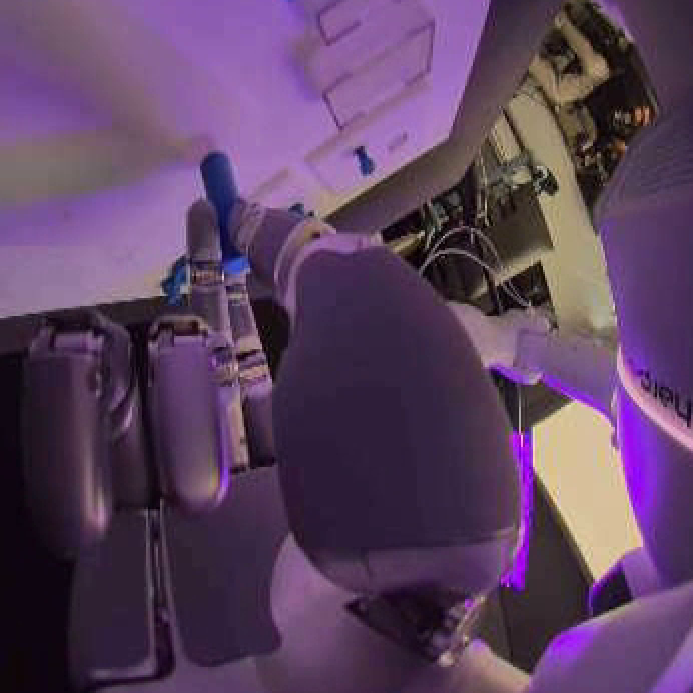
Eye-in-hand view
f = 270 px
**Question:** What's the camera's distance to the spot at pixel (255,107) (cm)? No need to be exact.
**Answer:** 12 cm from the camera.

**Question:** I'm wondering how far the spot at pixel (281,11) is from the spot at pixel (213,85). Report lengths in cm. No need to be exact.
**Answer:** 4 cm

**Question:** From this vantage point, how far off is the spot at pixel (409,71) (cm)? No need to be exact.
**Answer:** Depth: 12 cm.

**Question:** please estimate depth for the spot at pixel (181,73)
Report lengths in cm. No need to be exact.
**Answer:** Approximately 7 cm.

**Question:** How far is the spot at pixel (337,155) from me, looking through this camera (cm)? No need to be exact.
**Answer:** It's about 21 cm away.

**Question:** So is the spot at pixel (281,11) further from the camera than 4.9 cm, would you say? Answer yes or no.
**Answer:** yes

